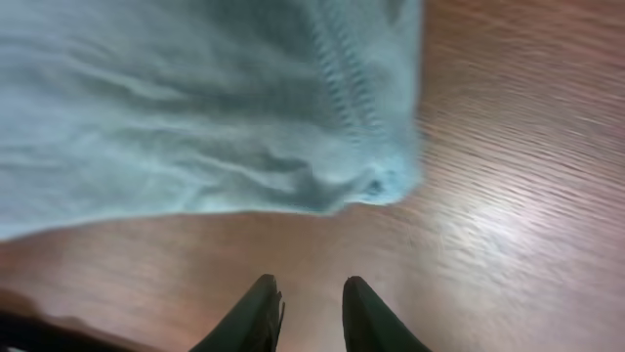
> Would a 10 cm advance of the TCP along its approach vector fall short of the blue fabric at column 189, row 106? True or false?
False
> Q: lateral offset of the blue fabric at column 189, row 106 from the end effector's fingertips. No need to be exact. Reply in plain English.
Lining my fingers up with the blue fabric at column 189, row 106 takes a sideways move of 5 cm to the left.
